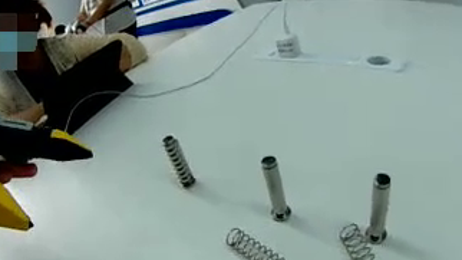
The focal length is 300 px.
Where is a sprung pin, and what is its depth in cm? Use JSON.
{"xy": [177, 163], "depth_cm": 29.5}
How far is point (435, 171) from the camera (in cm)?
22.3
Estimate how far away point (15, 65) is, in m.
0.694
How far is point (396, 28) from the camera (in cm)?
53.0
